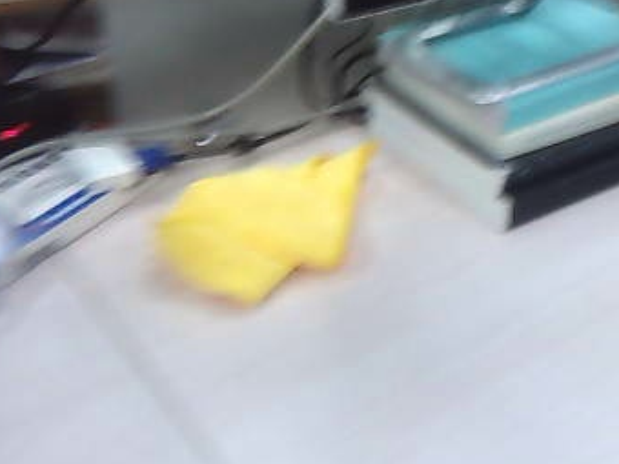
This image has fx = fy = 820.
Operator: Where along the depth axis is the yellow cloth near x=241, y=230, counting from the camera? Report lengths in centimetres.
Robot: approx. 63.0 centimetres
